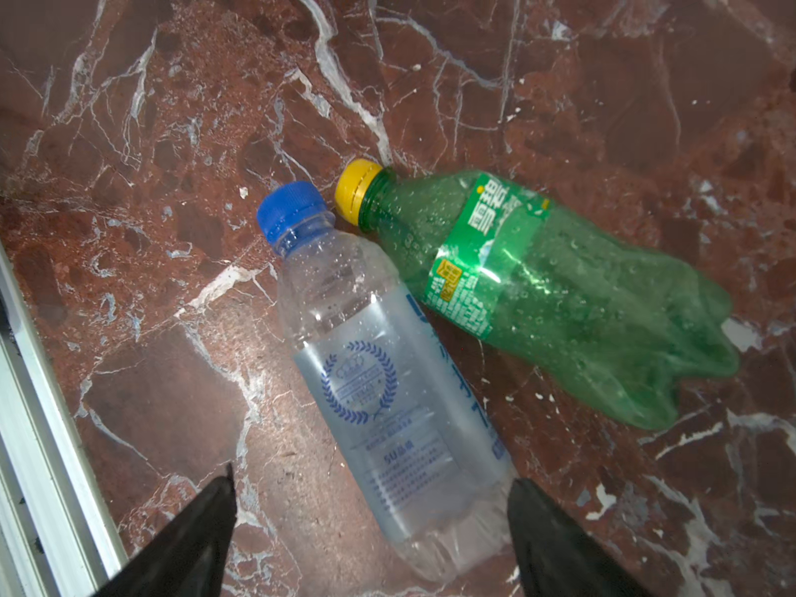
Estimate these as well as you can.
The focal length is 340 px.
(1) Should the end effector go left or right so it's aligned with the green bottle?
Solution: Right.
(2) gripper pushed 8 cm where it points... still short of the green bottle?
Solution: No.
